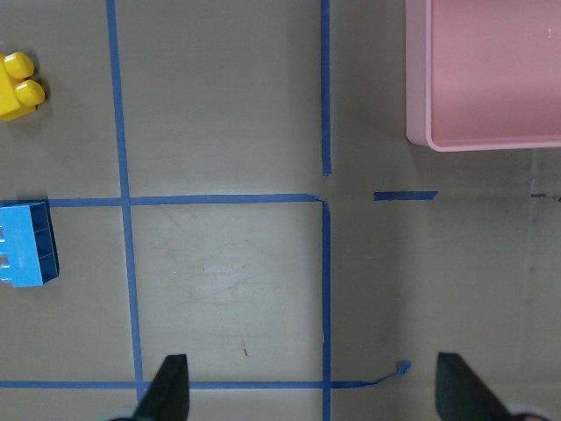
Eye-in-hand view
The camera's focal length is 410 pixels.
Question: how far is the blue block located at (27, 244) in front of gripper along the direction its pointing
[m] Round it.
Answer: 0.30 meters

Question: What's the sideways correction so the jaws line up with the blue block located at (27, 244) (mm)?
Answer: left: 306 millimeters

